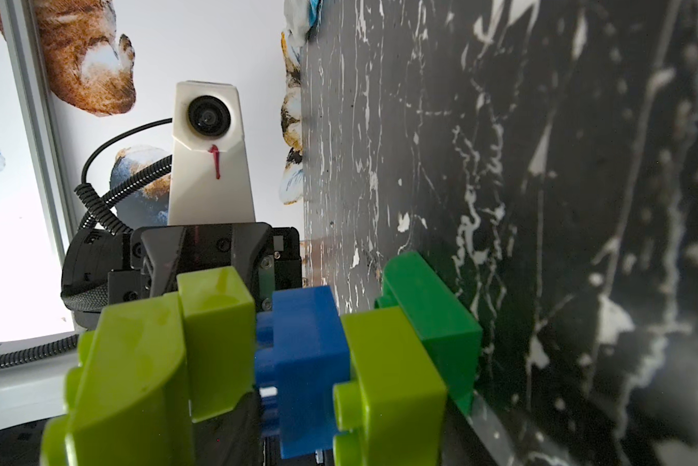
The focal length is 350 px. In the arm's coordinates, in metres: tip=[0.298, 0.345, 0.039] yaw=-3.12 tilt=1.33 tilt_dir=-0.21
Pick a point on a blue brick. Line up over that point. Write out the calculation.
Blue brick: at (308, 354)
Going straight down, the gripper lands at: (462, 389)
Error right in the picture ≈ 0.004 m
Error up in the picture ≈ 0.021 m
Picture right, in the arm's axes = (cos(yaw), sin(yaw)) = (cos(-3.12), sin(-3.12)) = (-1.000, -0.022)
Picture up, in the arm's axes = (-sin(yaw), cos(yaw)) = (0.022, -1.000)
Move = error right * picture right + error up * picture up = 0.004 * (-1.000, -0.022) + 0.021 * (0.022, -1.000) = (-0.004, -0.021) m
New position = tip + move = (0.298, 0.345) + (-0.004, -0.021) = (0.294, 0.324) m
Distance to move = sqrt((-0.004)^2 + (-0.021)^2) = 0.021 m
Lined up before the move (within 0.02 m)? 0.021 >= 0.02, so no
